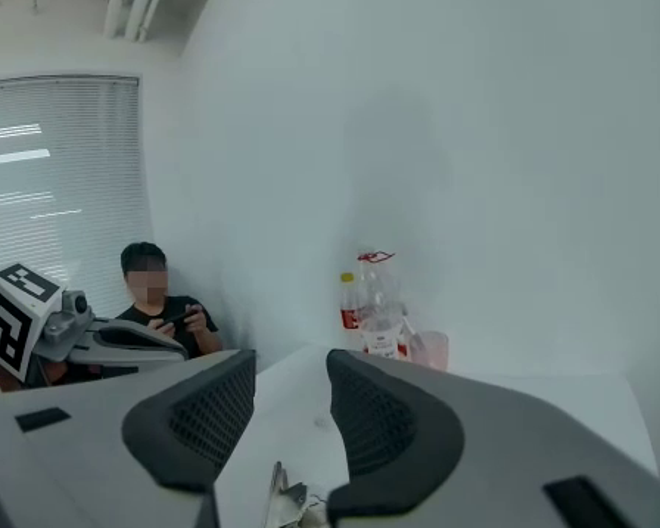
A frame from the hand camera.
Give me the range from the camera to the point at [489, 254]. 373mm.
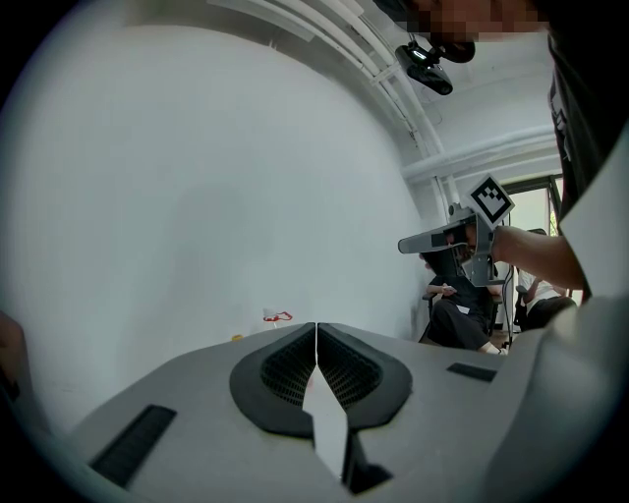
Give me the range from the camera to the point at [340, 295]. 613mm.
